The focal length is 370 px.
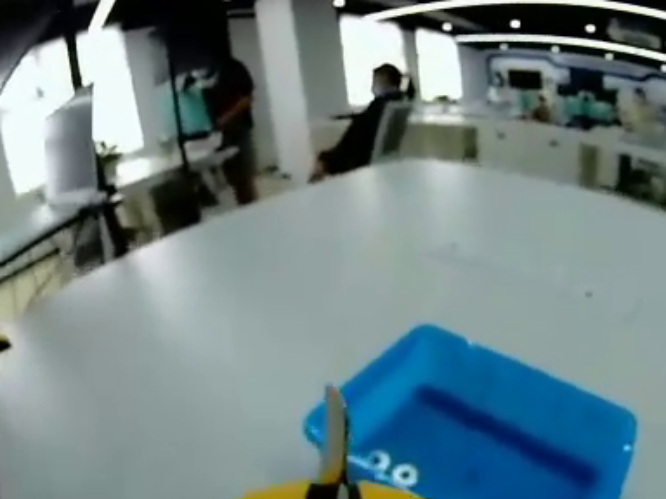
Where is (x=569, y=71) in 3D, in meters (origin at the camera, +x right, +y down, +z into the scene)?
(3.145, -2.539, 3.805)

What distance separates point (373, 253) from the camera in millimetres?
506

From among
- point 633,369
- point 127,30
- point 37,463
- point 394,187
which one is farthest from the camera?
point 127,30

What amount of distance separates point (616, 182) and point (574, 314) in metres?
4.34

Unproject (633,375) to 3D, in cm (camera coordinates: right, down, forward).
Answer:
(27.4, 10.1, 23.6)

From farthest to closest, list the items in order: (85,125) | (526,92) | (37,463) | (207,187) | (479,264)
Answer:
(526,92)
(207,187)
(85,125)
(479,264)
(37,463)

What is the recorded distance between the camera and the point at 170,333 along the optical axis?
14.72 inches

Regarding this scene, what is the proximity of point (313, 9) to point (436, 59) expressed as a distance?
273.5 cm

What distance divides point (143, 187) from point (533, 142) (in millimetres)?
2377

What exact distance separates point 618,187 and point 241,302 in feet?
14.94

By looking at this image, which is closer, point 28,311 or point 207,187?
point 28,311

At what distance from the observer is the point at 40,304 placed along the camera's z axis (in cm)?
49.4

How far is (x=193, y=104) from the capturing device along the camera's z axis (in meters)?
1.54

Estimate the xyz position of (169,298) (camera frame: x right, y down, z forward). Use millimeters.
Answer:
(-217, 61, 450)

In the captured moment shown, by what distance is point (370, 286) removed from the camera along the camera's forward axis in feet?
1.40

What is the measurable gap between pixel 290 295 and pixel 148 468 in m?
0.25

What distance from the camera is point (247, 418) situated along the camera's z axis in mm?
257

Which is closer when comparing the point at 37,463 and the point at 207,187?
the point at 37,463

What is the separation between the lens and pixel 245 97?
7.413ft

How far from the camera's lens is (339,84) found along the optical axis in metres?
3.79

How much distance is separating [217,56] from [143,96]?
253.8cm

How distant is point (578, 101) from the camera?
12.597ft

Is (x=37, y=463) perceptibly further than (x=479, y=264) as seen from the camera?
No
